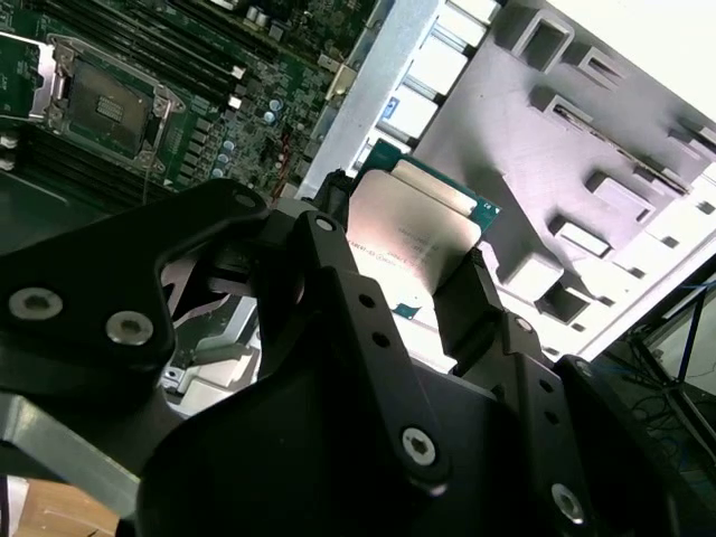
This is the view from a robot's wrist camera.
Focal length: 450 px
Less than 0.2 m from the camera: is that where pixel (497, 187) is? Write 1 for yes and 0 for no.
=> 0
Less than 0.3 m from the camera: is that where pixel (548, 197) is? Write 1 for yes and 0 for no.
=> 0
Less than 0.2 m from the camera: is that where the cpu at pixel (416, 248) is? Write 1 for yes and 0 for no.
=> 1
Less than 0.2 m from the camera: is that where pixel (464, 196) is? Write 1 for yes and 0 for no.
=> 1
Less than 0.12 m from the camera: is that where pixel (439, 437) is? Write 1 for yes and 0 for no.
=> 1
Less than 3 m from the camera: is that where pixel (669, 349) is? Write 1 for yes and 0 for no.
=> 1
